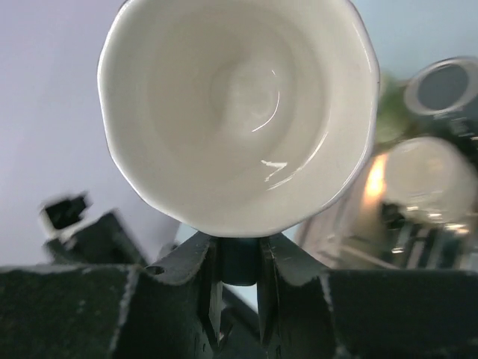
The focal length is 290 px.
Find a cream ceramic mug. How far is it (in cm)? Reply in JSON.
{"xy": [240, 102], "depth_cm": 11.2}
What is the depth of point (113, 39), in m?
0.082
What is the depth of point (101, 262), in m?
0.378
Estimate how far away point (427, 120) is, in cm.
34.0
